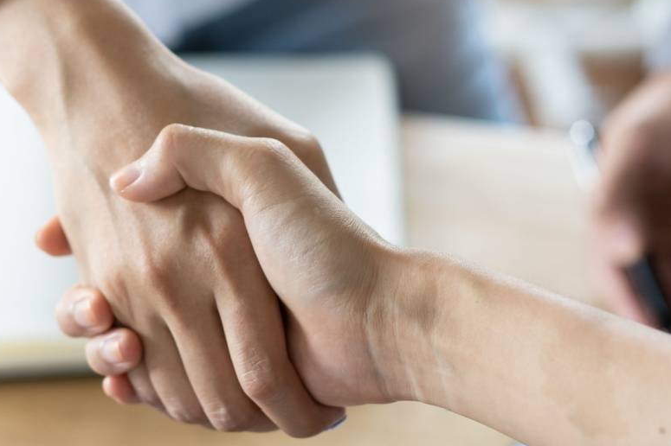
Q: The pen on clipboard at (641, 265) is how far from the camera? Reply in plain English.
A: In this image, the depth of the pen on clipboard at (641, 265) is roughly 89.7 cm.
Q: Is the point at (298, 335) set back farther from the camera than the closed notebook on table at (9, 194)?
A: no
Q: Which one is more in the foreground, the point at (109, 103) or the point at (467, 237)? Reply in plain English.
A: Looking at the point at (109, 103) and the point at (467, 237), the camera sits closer to the point at (109, 103).
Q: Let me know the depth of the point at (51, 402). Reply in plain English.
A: Measured from the camera, the point at (51, 402) is 84.9 cm away.
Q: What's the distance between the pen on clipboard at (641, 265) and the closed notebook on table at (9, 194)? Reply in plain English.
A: Between the pen on clipboard at (641, 265) and the closed notebook on table at (9, 194), the distance is 32.6 cm.
